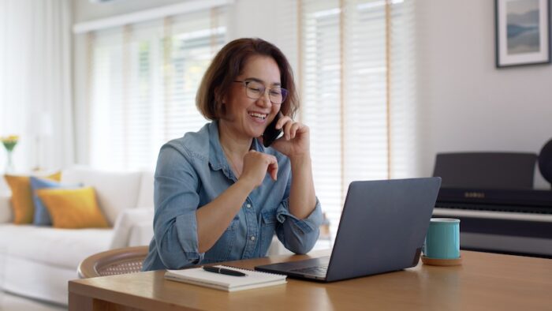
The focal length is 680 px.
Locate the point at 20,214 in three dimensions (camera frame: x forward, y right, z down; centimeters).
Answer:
(493, -185, 42)

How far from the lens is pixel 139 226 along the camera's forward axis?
3.76 m

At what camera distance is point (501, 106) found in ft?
12.1

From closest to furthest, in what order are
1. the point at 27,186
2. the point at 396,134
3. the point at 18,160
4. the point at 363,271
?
1. the point at 363,271
2. the point at 396,134
3. the point at 27,186
4. the point at 18,160

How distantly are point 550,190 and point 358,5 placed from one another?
72.7 inches

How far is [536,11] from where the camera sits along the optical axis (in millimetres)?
3518

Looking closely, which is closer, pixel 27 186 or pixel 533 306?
pixel 533 306

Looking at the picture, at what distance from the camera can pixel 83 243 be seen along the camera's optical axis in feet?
13.6

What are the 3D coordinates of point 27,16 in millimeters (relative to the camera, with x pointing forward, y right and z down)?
(5961, -2162, -1213)

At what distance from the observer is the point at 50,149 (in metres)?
6.12

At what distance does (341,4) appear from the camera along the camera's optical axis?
4.37 metres

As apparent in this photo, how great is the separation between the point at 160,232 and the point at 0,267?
281 cm

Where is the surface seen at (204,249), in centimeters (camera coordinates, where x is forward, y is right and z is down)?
(162, -17, 22)

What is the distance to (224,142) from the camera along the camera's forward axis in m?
1.93

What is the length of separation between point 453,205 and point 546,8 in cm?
114

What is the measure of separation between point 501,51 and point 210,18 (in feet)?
7.78

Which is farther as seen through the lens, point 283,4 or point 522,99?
point 283,4

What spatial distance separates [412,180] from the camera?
1399mm

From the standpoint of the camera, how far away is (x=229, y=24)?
5051 mm

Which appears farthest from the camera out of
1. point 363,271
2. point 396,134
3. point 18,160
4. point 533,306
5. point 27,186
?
point 18,160

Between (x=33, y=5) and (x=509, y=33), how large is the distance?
13.8 ft

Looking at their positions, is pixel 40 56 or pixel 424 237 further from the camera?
pixel 40 56

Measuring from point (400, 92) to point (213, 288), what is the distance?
3053 mm
